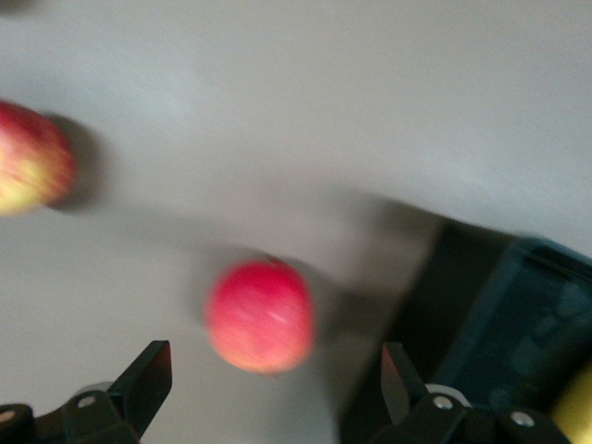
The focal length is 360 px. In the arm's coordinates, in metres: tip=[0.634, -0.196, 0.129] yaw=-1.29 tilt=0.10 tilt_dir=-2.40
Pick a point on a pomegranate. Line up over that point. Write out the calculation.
Pomegranate: pixel (260, 315)
Where the gripper would land: (278, 303)
Gap right in the picture ≈ -0.011 m
Gap up in the picture ≈ -0.007 m
Picture right, in the arm's axes = (cos(yaw), sin(yaw)) = (cos(-1.29), sin(-1.29)) = (0.277, -0.961)
Picture up, in the arm's axes = (-sin(yaw), cos(yaw)) = (0.961, 0.277)
Move = gap right * picture right + gap up * picture up = -0.011 * (0.277, -0.961) + (-0.007) * (0.961, 0.277) = (-0.010, 0.009) m
Goal = tip + move = (0.634, -0.196) + (-0.010, 0.009) = (0.624, -0.187) m
Distance to move = sqrt((-0.010)^2 + 0.009^2) = 0.013 m
Already lined up (within 0.02 m)? 0.013 < 0.02, so yes
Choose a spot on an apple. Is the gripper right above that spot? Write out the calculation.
Apple: pixel (28, 157)
Where the gripper would land: (278, 303)
Gap right in the picture ≈ -0.149 m
Gap up in the picture ≈ 0.095 m
Picture right, in the arm's axes = (cos(yaw), sin(yaw)) = (cos(-1.29), sin(-1.29)) = (0.277, -0.961)
Picture up, in the arm's axes = (-sin(yaw), cos(yaw)) = (0.961, 0.277)
Move = gap right * picture right + gap up * picture up = -0.149 * (0.277, -0.961) + 0.095 * (0.961, 0.277) = (0.050, 0.170) m
Goal = tip + move = (0.634, -0.196) + (0.050, 0.170) = (0.684, -0.026) m
Distance to move = sqrt(0.050^2 + 0.170^2) = 0.177 m
Lined up (within 0.02 m)? 0.177 >= 0.02, so no
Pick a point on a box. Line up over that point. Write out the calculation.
Box: pixel (518, 315)
Where the gripper would land: (278, 303)
Gap right in the picture ≈ 0.208 m
Gap up in the picture ≈ -0.047 m
Picture right, in the arm's axes = (cos(yaw), sin(yaw)) = (cos(-1.29), sin(-1.29)) = (0.277, -0.961)
Picture up, in the arm's axes = (-sin(yaw), cos(yaw)) = (0.961, 0.277)
Move = gap right * picture right + gap up * picture up = 0.208 * (0.277, -0.961) + (-0.047) * (0.961, 0.277) = (0.012, -0.213) m
Goal = tip + move = (0.634, -0.196) + (0.012, -0.213) = (0.646, -0.409) m
Distance to move = sqrt(0.012^2 + (-0.213)^2) = 0.213 m
Already lined up (within 0.02 m)? 0.213 >= 0.02, so no
